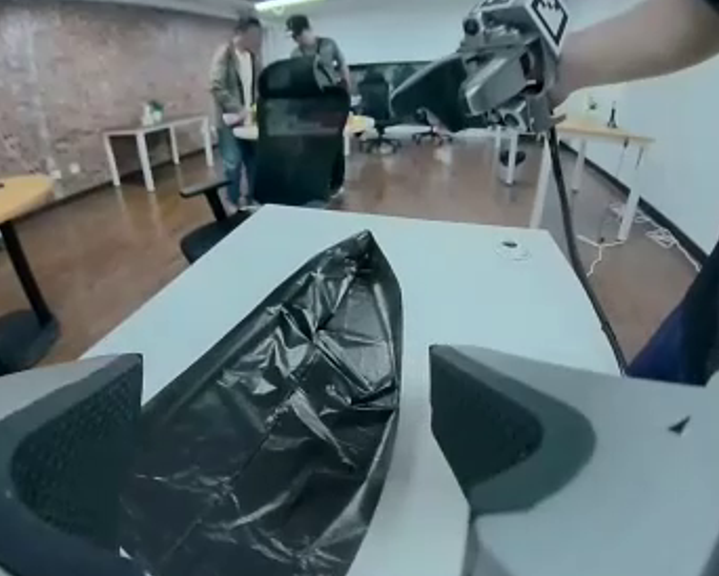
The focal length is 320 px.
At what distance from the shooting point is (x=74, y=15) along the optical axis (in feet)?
5.580

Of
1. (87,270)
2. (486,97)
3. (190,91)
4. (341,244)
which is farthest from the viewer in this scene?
(190,91)

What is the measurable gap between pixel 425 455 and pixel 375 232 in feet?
1.348

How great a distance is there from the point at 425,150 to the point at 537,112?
4.838 m

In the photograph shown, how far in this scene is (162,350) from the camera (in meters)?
0.346

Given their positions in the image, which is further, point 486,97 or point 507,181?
point 507,181

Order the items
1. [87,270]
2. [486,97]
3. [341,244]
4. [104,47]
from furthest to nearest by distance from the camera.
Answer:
[104,47]
[87,270]
[341,244]
[486,97]

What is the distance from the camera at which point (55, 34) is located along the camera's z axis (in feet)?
5.304

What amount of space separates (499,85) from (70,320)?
77.85 inches

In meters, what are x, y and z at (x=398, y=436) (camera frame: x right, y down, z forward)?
(0.038, 0.136, 0.300)

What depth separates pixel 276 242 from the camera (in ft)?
1.859

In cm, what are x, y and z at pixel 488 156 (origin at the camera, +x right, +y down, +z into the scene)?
(193.1, -177.5, 429.3)

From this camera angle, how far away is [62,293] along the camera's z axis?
1.442 metres

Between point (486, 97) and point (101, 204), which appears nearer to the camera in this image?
point (486, 97)

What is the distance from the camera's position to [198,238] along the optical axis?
120.2cm

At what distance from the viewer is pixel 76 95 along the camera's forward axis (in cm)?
218.1

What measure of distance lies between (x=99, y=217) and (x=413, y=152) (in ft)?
13.827

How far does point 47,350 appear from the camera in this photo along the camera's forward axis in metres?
1.110

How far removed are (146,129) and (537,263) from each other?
12.270 ft

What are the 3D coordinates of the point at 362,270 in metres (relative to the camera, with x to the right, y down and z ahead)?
(0.005, -0.027, 0.493)

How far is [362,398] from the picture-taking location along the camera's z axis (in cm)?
32.5

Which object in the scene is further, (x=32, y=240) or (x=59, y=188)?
(x=59, y=188)

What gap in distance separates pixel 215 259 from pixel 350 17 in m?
6.023
